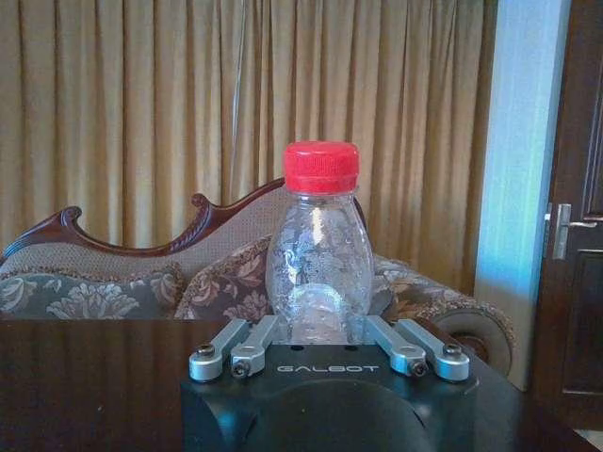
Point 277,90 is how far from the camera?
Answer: About 2.24 metres.
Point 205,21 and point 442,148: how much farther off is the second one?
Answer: About 0.33 metres.
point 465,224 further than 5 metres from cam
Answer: No.
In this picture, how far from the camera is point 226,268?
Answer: About 1.50 metres.
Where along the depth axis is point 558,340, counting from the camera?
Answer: About 1.59 metres.
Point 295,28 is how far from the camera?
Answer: About 2.23 metres.
